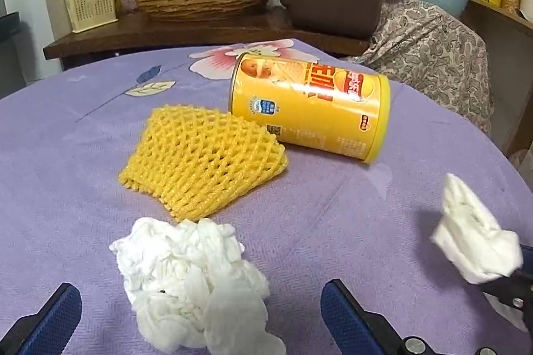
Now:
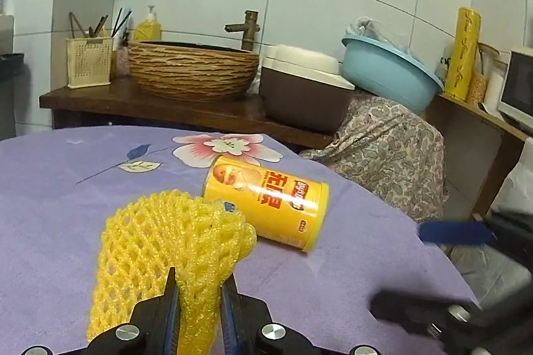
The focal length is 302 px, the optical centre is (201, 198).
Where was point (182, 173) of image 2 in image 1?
[203, 88]
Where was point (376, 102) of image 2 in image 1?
[409, 4]
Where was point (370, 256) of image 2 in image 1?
[442, 170]
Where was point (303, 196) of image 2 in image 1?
[358, 91]
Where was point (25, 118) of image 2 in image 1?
[34, 75]
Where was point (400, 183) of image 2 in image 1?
[446, 91]
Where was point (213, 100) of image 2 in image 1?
[231, 15]
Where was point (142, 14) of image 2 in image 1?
out of view
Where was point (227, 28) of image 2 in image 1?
out of view
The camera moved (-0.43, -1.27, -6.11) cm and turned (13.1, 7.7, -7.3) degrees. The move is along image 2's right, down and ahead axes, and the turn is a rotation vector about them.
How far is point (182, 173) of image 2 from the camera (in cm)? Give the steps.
Same point in image 1: (203, 88)
Lens distortion: too large to triangulate
Estimated depth ≈ 35.5 cm
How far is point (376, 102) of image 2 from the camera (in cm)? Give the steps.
Same point in image 1: (409, 4)
Lens distortion: too large to triangulate
Estimated depth ≈ 66.5 cm
